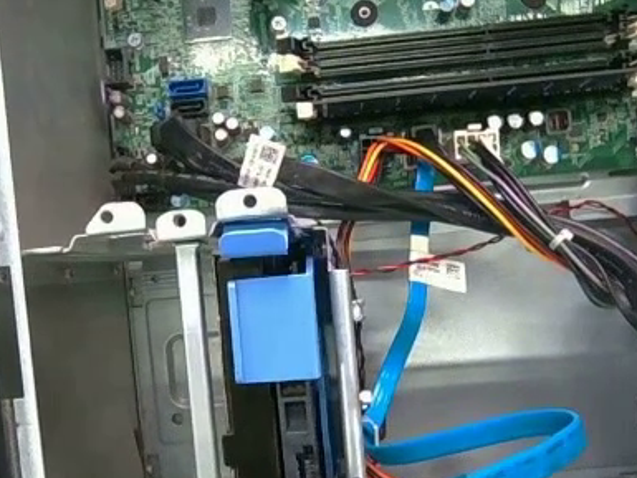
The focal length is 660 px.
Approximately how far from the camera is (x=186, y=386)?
1.030 feet

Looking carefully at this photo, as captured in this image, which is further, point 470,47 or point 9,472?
point 470,47

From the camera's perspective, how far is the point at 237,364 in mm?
161

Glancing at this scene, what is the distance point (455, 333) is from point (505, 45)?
0.436 feet

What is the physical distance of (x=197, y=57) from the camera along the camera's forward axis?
30.8 centimetres

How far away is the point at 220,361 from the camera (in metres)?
0.17

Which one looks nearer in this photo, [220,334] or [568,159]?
[220,334]

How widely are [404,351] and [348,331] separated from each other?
82 mm

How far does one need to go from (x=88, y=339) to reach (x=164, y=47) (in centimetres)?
14.2

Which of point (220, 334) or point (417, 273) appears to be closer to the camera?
point (220, 334)

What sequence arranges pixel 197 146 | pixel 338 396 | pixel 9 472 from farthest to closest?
pixel 197 146 → pixel 338 396 → pixel 9 472

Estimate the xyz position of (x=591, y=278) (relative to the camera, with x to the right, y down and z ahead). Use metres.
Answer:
(0.099, 0.015, 0.242)

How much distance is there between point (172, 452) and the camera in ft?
1.03

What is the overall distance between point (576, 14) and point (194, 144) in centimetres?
18.3

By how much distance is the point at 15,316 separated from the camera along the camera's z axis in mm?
153

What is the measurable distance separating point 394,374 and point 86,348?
12.0 centimetres

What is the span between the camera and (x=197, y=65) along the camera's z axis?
1.011 feet

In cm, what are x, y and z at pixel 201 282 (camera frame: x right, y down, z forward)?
(-3.0, 1.1, 16.9)

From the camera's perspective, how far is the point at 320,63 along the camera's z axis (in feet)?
0.98

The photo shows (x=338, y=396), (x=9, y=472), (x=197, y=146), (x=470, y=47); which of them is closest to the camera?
(x=9, y=472)

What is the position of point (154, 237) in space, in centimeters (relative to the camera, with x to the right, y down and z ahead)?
(-4.2, 0.0, 16.6)

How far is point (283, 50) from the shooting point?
0.959ft

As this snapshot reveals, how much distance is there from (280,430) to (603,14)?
0.24 metres
